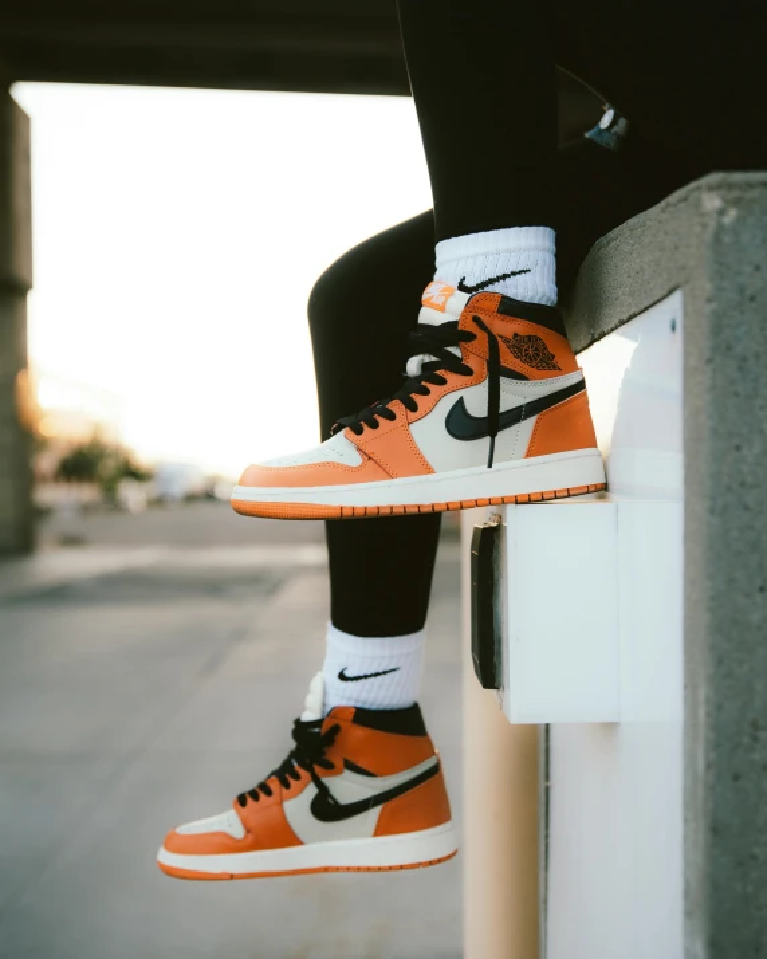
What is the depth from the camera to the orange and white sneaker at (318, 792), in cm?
91.7
